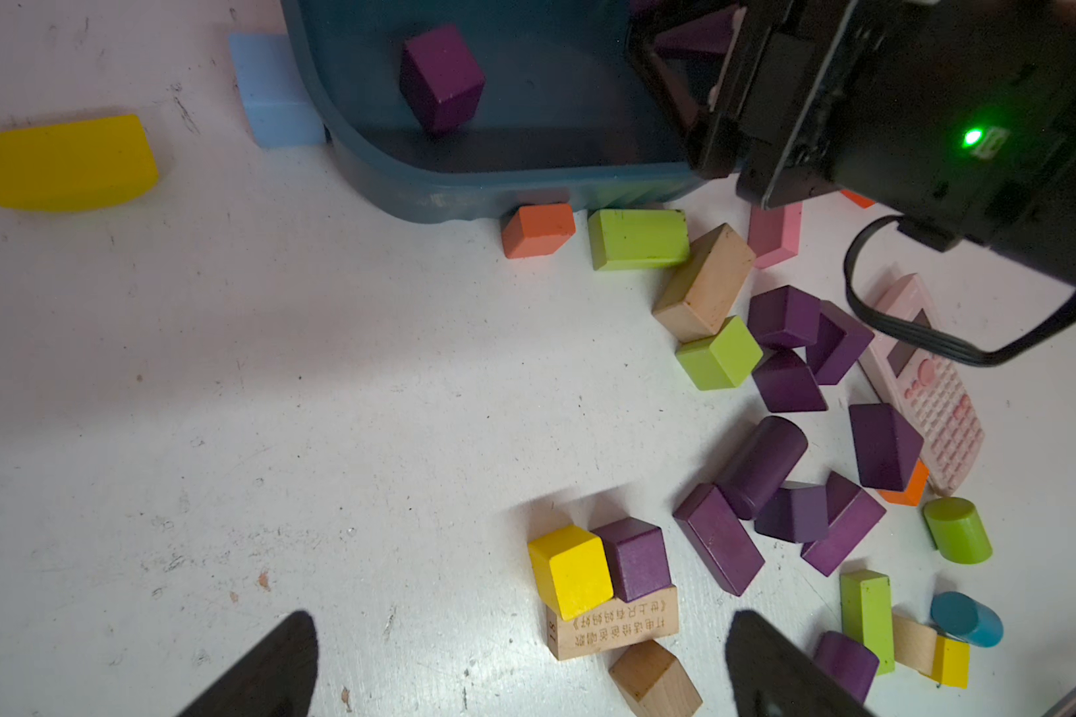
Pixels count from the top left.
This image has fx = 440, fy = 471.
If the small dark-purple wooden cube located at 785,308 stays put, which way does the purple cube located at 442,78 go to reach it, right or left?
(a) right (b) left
(a) right
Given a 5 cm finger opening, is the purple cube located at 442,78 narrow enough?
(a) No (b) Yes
(b) Yes
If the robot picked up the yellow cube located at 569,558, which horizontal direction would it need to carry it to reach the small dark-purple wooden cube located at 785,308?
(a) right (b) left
(a) right
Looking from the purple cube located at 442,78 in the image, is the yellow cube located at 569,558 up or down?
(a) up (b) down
(b) down
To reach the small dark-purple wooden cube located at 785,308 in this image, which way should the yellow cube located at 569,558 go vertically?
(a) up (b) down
(a) up
